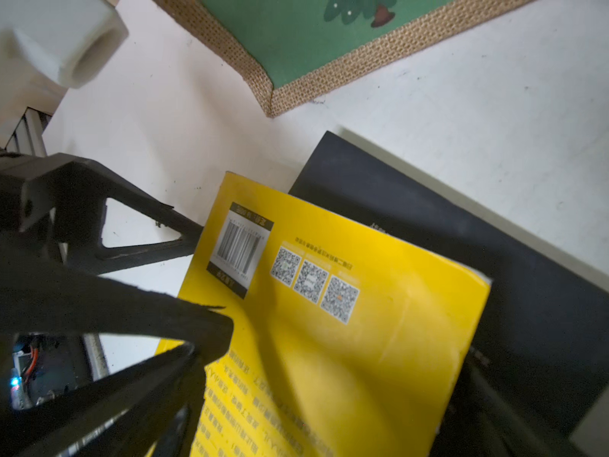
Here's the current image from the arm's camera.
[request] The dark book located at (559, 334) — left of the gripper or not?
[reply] no
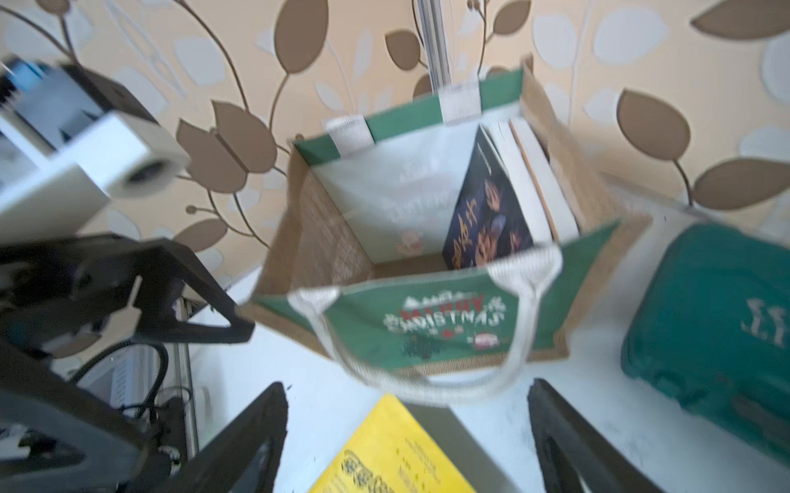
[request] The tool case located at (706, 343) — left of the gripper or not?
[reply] no
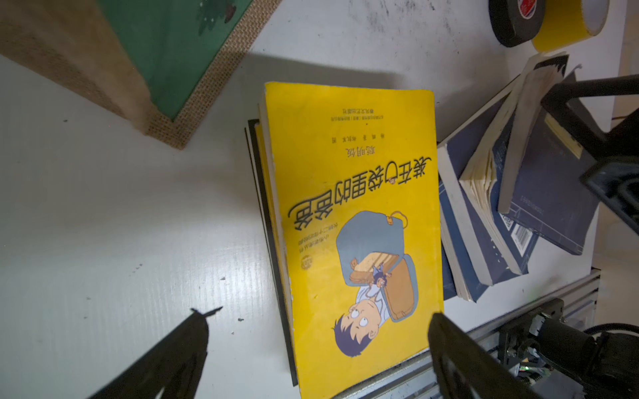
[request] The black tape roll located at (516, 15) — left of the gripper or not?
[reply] no
